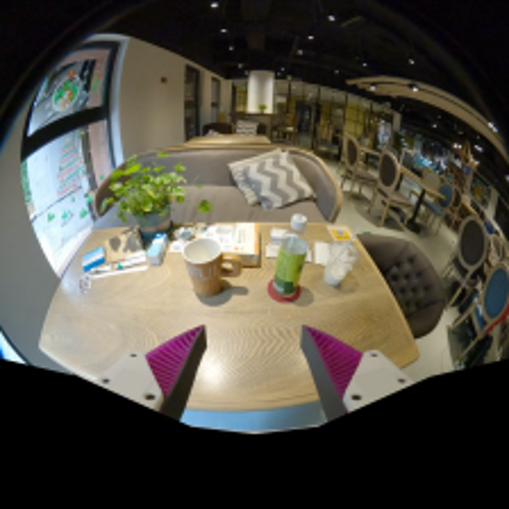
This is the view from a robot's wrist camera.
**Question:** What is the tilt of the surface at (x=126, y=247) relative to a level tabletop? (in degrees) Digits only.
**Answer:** 26

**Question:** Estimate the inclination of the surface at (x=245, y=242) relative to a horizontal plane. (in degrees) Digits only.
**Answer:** 0

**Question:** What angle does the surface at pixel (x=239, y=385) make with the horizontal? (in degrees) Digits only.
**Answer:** 0

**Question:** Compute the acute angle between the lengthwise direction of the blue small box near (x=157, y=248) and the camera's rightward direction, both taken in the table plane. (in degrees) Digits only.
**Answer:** 88

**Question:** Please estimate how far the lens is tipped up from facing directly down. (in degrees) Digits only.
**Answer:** 48

